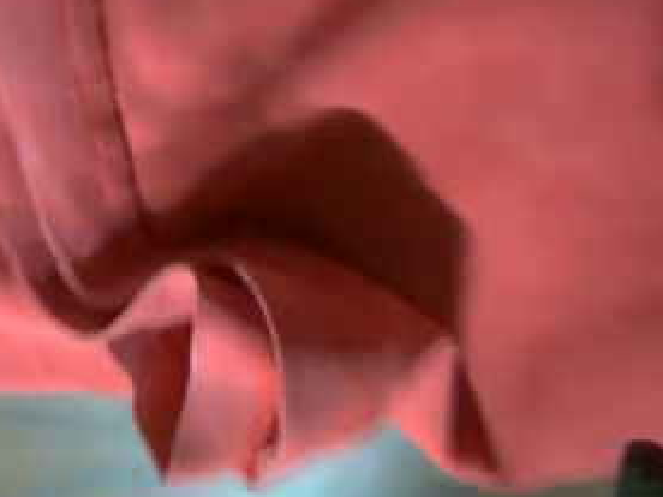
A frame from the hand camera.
Input: Say whether the surface at (546,253) sits closer to the lens than the surface at (294,390) does.
Output: Nope
Input: Identify the one closer to the camera: the surface at (455,488) or the surface at (392,202). Tell me briefly.
Output: That would be the surface at (392,202).
Input: Distance of the surface at (202,171) from the lens? Round it. Tell me briefly.
Output: 15 cm.
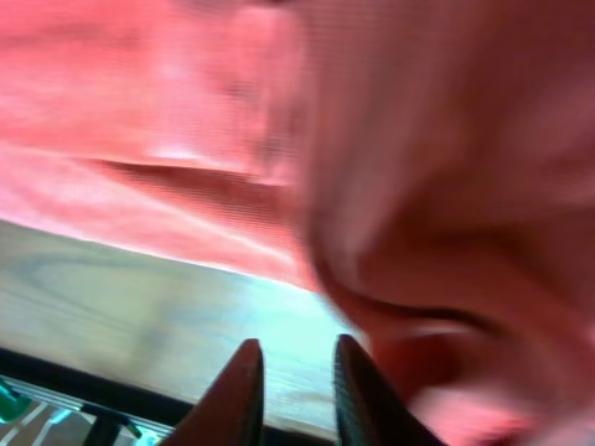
Input: Say whether the surface at (14,122) sits closer to the lens than the surface at (180,229) does.
Output: Yep
Input: Identify the one closer to the camera: the surface at (104,337) or the surface at (531,300). Tell me briefly.
Output: That would be the surface at (531,300).
Input: Distance of the surface at (167,126) from the lens? Round it. Tell me briefly.
Output: 10 cm.
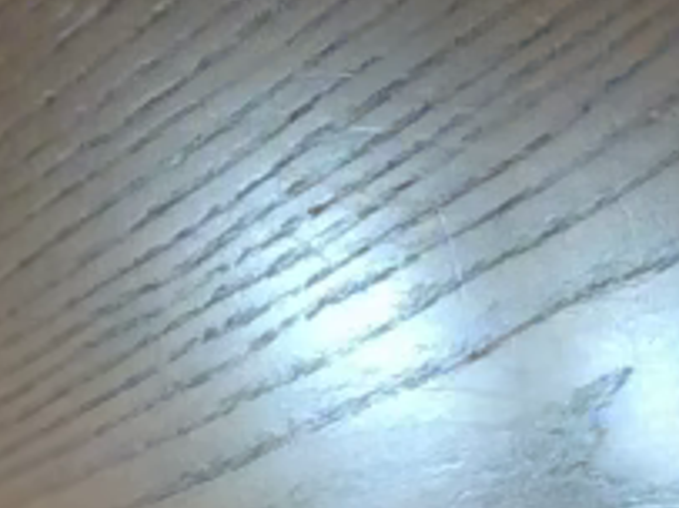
Input: Say whether the surface at (165,492) sits closer to the lens than the surface at (500,31) does.
Output: Nope
Input: Distance of the surface at (235,148) from the lens? Round it. Tell me briefly.
Output: 18 cm.
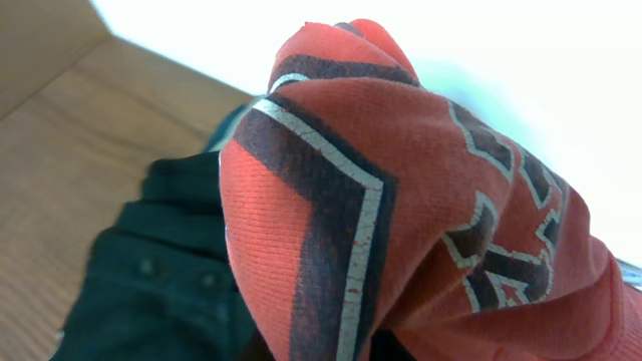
Input: Say whether the surface at (436,15) sits closer to the lens than the surface at (268,244) does.
Output: Nope
Input: Distance of the surface at (189,331) from the lens? Round it. Tell me briefly.
Output: 17 cm.
